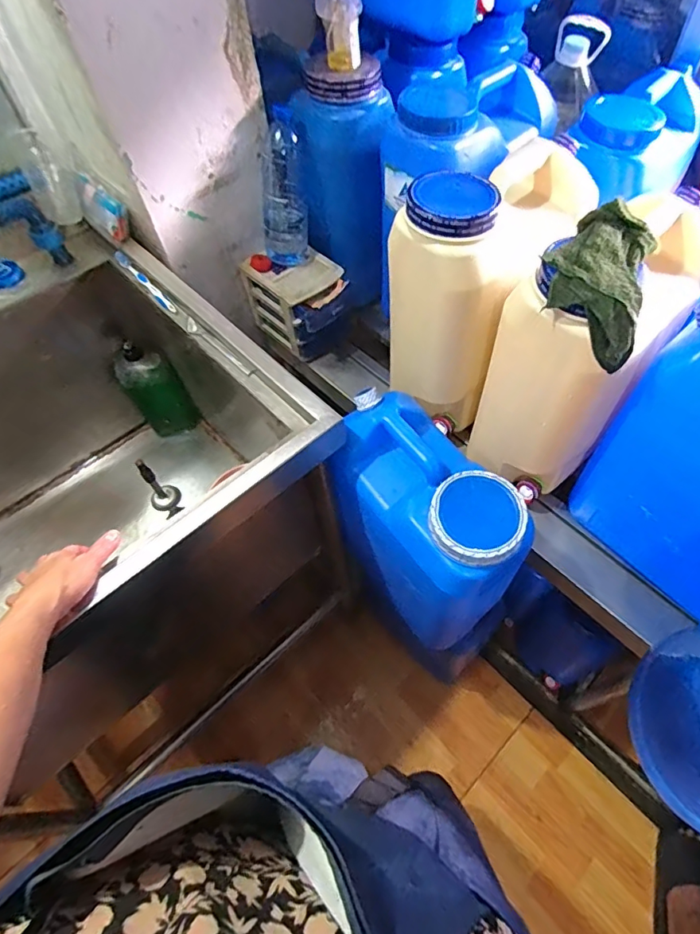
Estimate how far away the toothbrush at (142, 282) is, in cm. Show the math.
Edge pixels: (114, 252), (175, 314)
Physical size parallel to the image plane ~ 14.5 cm
Size in the image = sqrt((175 - 114)**2 + (314 - 252)**2) = 87 px
Focal length ~ 500 px
Depth = focal length * physical size / size in the image = 500 * 14.5 / 87 = 83.3 cm
